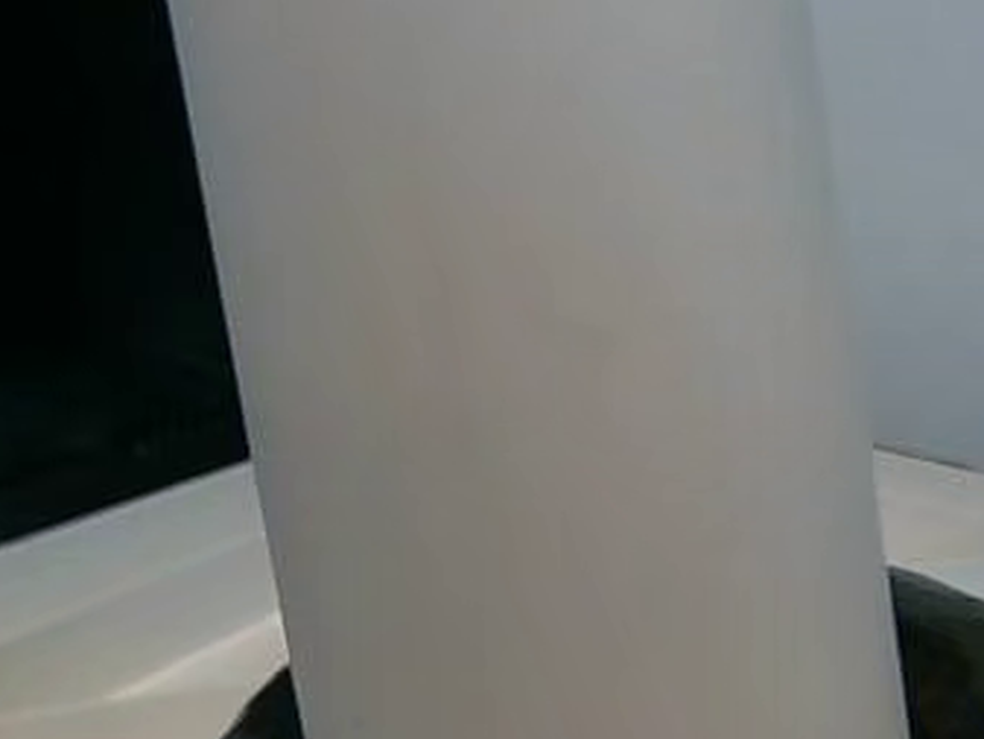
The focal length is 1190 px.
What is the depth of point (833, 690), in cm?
6.3
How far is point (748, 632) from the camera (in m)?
0.061
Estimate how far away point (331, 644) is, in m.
0.065
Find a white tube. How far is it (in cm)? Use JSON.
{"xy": [503, 86], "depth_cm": 5.8}
